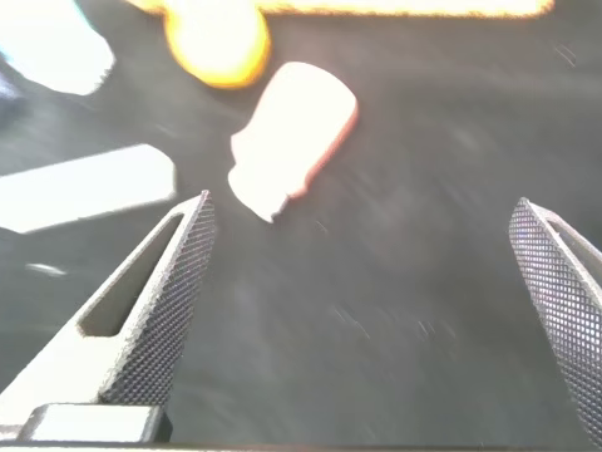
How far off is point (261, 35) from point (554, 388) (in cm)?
33.5

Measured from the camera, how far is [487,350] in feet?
0.782

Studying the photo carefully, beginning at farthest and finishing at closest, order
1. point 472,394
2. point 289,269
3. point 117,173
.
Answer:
point 117,173
point 289,269
point 472,394

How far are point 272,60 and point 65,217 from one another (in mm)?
210

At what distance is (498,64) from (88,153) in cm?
34.5

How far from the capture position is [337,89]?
302 millimetres

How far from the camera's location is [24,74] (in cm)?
40.1

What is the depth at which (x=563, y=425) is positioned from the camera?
217 mm

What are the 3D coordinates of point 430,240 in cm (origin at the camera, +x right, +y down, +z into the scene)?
(8.8, 1.0, 27.2)

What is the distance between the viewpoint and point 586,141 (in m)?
0.282

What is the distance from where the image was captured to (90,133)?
35.8 cm

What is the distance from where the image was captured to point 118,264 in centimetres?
30.2

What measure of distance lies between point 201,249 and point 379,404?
0.555 feet

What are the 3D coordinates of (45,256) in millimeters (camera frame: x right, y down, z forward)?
(-188, 23, 314)

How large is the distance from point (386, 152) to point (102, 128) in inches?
9.46

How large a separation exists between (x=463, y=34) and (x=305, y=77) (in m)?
0.149

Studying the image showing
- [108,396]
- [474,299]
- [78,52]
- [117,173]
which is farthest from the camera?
[78,52]

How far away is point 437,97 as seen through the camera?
1.046ft

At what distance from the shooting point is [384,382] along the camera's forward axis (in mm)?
242

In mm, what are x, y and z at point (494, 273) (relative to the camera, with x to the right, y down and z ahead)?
(126, 31, 256)

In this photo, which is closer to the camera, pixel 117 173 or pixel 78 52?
pixel 117 173

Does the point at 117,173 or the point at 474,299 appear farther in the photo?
the point at 117,173

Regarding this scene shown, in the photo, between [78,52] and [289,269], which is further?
[78,52]
